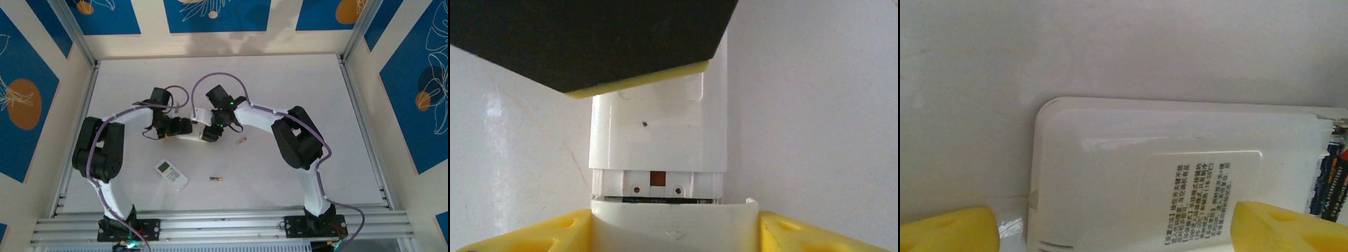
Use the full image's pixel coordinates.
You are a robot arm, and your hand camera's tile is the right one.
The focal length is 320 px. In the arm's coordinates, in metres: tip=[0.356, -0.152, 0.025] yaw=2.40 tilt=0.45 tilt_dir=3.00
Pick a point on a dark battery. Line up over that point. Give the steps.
Dark battery: pixel (1339, 186)
Spot straight below the gripper: (1109, 218)
Gap right in the picture ~ 0.085 m
Gap up in the picture ~ -0.001 m
Picture right, in the arm's axes = (cos(yaw), sin(yaw)) = (cos(2.40), sin(2.40)) = (-0.737, 0.675)
Picture up, in the arm's axes = (-sin(yaw), cos(yaw)) = (-0.675, -0.737)
Move = gap right * picture right + gap up * picture up = 0.085 * (-0.737, 0.675) + (-0.001) * (-0.675, -0.737) = (-0.062, 0.058) m
Target = tip + move = (0.356, -0.152) + (-0.062, 0.058) = (0.294, -0.094) m
Length of the move = sqrt((-0.062)**2 + 0.058**2) = 0.085 m
Lined up already (within 0.02 m)? 0.085 >= 0.02, so no
